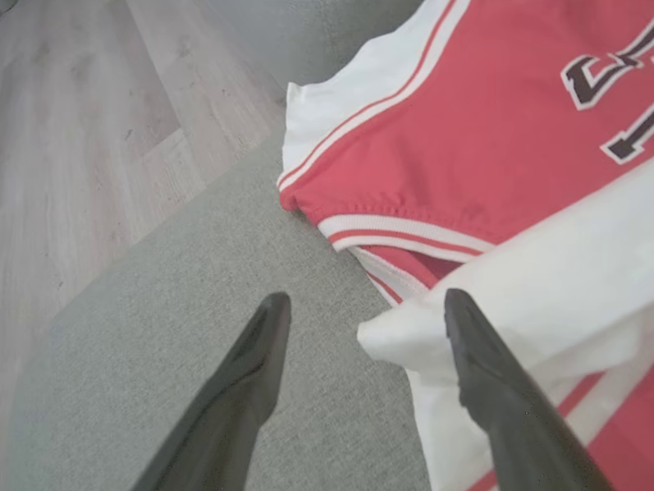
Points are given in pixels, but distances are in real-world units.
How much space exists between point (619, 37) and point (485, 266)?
0.141 meters

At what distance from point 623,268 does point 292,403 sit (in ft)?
0.436

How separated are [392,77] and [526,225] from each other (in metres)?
0.138

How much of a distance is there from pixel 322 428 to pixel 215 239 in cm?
13.9

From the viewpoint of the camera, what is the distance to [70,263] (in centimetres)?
101.0

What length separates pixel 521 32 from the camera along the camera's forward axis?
19.3 cm

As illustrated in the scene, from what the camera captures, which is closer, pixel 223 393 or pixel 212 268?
pixel 223 393

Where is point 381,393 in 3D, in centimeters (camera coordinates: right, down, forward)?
(2.1, 5.8, 15.3)

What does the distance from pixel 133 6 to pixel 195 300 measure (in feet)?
6.201

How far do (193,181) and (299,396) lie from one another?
84.8 centimetres

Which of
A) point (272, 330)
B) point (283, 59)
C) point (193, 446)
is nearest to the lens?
point (193, 446)

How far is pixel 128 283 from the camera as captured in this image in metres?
0.280

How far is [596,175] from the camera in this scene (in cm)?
14.8

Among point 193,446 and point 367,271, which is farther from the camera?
point 367,271

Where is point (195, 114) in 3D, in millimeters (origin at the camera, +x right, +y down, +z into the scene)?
(-334, -335, 1078)

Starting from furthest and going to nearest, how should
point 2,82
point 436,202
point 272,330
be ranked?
point 2,82, point 436,202, point 272,330

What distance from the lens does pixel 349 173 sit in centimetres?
20.0

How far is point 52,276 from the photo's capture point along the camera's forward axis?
102.4 centimetres

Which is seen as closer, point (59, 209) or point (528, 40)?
point (528, 40)

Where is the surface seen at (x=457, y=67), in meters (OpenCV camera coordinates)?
(0.069, -0.094, 0.209)

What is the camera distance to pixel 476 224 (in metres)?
0.156

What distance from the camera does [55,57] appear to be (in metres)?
1.827

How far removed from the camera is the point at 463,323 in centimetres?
8.8
